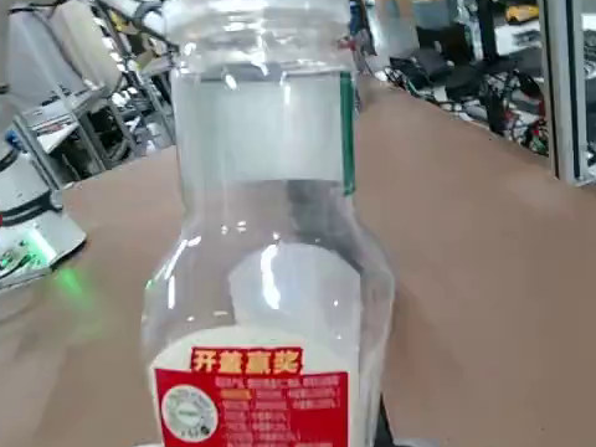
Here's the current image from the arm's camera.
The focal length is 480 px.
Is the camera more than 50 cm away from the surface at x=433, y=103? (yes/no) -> Yes
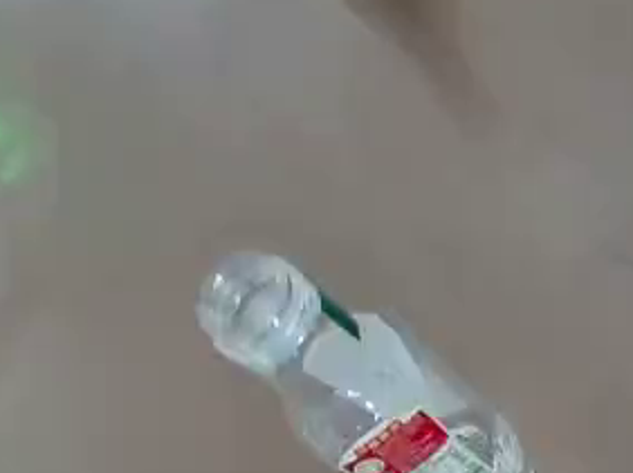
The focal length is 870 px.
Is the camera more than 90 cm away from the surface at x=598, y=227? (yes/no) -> No
